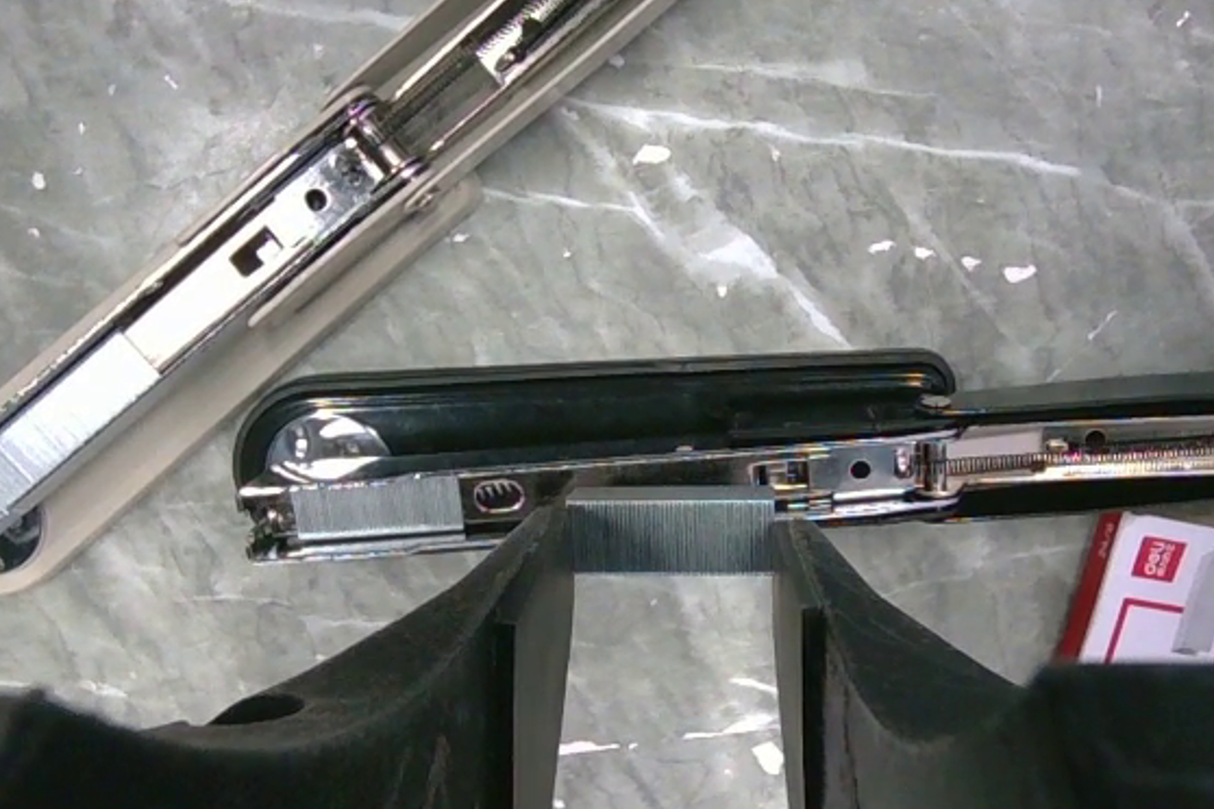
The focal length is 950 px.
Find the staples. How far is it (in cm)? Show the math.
Position in the image: (653, 531)
Opposite edges: (671, 488), (671, 573)
Size in the image = 573 - 488 = 85 px
Real size ~ 1.4 cm
Distance = focal length * real size / size in the image = 950 * 1.4 / 85 = 15.6 cm
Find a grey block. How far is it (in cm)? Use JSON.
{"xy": [383, 512], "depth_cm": 18.5}
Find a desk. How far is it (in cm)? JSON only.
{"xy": [1193, 118], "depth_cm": 19.7}
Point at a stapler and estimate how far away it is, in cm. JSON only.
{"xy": [603, 407], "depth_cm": 20.2}
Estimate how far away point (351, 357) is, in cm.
20.8
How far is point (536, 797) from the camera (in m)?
0.112
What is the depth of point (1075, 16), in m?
0.192
